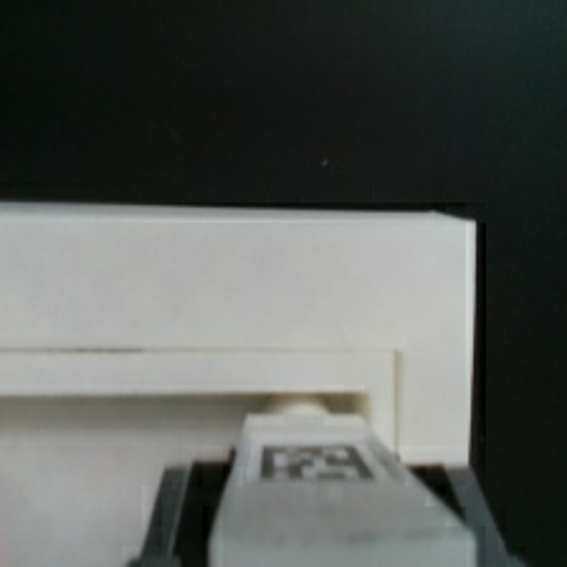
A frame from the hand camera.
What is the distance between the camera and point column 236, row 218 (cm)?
10.7
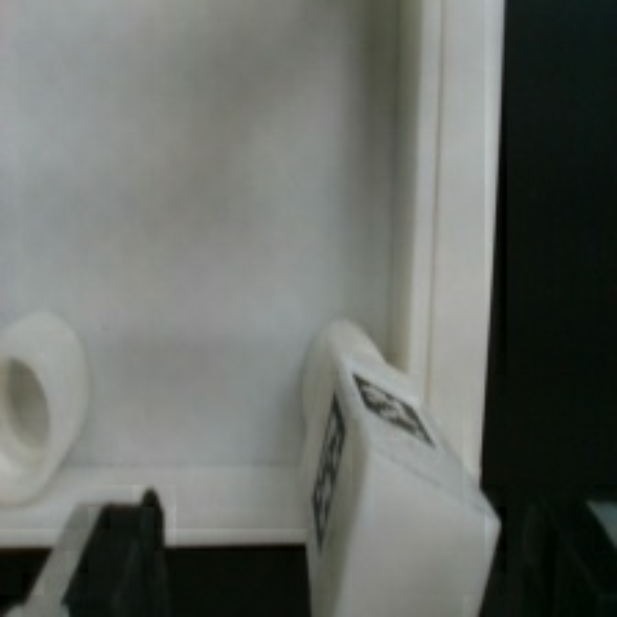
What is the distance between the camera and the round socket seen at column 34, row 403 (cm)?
16.1
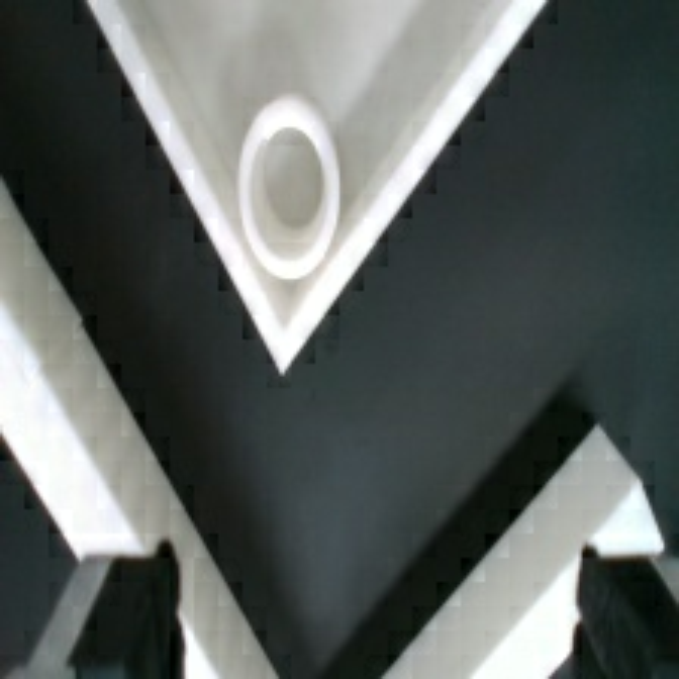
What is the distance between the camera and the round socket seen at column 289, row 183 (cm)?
18.4
